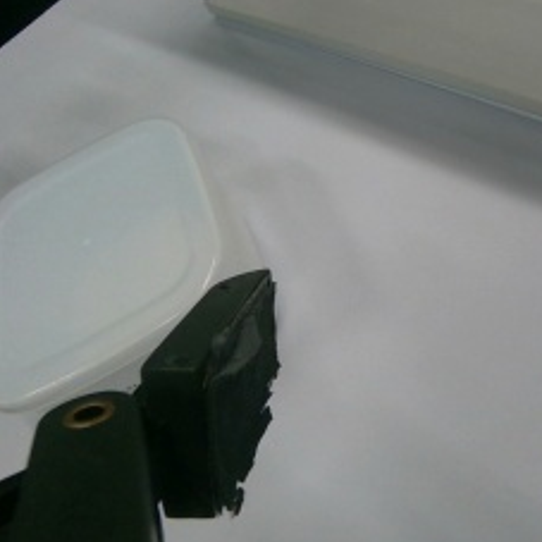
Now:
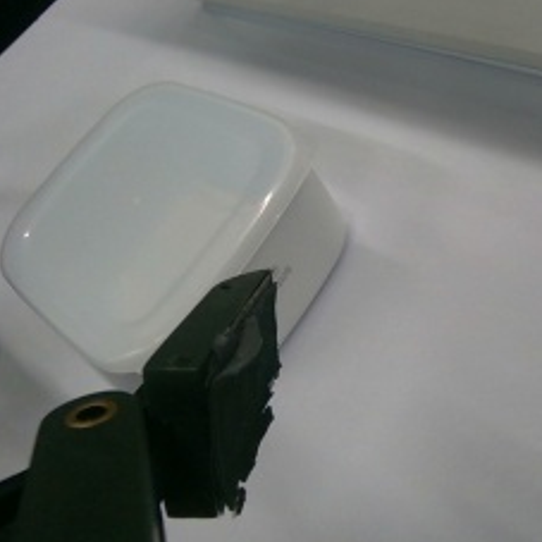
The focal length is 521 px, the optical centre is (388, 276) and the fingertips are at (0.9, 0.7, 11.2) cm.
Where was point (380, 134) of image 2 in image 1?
[387, 164]
